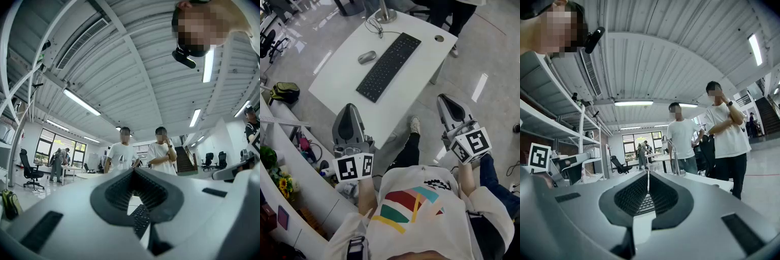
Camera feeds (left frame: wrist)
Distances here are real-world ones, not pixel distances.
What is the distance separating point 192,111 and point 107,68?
10.970 ft

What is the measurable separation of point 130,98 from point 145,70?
977mm

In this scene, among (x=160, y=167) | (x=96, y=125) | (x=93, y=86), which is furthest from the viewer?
(x=96, y=125)

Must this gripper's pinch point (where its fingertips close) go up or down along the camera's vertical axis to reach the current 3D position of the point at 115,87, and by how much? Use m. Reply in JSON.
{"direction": "up", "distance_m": 1.190}

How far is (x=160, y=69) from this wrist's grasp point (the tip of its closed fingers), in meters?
2.035

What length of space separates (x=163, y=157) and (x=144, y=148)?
404.4 cm

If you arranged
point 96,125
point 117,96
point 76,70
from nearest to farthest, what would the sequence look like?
point 76,70
point 117,96
point 96,125

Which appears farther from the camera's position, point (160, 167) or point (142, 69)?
point (142, 69)

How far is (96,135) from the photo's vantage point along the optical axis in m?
4.694

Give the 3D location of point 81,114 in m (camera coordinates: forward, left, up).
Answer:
(2.913, 2.034, 0.648)

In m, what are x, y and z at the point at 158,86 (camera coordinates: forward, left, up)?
(1.804, -0.755, 1.180)

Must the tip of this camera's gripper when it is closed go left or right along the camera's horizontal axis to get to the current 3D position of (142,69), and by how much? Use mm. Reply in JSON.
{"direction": "right", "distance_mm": 238}

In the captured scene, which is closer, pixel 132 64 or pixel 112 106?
pixel 132 64

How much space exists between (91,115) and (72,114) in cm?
93.2

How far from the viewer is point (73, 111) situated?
2.668 m

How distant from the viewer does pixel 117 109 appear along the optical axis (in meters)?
2.730

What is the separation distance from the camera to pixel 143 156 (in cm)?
474.2

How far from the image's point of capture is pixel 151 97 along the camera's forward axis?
1953 mm

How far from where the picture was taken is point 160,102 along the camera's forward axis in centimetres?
233.1

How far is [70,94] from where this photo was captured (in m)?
1.505

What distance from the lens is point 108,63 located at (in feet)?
4.292

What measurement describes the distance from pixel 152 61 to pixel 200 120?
3.823 metres

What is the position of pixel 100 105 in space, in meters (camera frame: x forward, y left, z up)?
(2.500, 1.008, 0.846)

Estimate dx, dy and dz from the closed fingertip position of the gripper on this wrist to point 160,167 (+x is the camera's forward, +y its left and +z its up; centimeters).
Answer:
(83.3, -39.7, -46.8)

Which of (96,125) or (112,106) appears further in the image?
(96,125)

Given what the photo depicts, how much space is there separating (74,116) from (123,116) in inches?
85.64

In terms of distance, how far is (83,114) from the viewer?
287.6 cm
